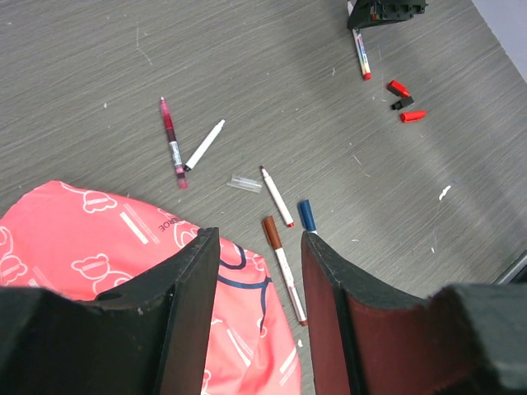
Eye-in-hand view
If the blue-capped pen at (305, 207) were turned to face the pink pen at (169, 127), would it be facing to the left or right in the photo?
left
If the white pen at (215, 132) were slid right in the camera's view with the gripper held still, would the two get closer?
yes
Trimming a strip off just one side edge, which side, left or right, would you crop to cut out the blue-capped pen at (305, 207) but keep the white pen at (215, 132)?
right
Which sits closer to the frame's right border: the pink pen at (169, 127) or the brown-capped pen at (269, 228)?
the brown-capped pen
